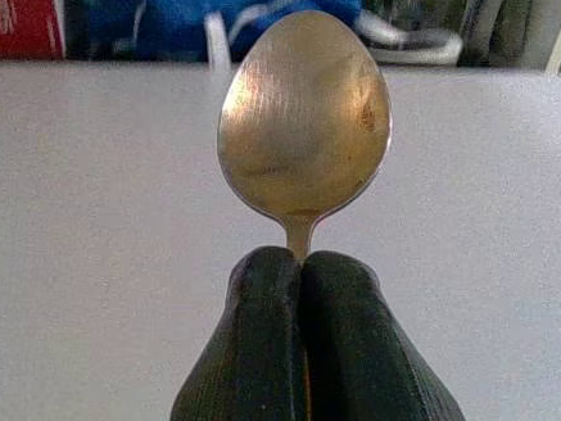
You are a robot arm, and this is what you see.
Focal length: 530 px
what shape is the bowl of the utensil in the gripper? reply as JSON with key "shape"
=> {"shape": "oval"}
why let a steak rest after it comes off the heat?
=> Resting lets the juices settle back into the meat, so less runs out when you cut it.
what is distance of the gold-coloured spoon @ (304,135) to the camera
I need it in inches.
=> 5.2
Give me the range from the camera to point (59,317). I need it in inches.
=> 11.1
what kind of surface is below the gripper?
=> It's a plain, pale grey-white flat surface, like a tabletop.
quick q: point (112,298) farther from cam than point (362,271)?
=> yes
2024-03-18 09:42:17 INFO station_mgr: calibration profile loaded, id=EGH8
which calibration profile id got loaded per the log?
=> EGH8
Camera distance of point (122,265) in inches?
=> 12.7
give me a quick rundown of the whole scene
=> Two dark gripper fingers are pinching a gold-toned metal spoon with its bowl pointing away from the camera. Below it is a bare, pale flat surface. Beyond the far edge there are blurry items, including something blue and something red at the left.
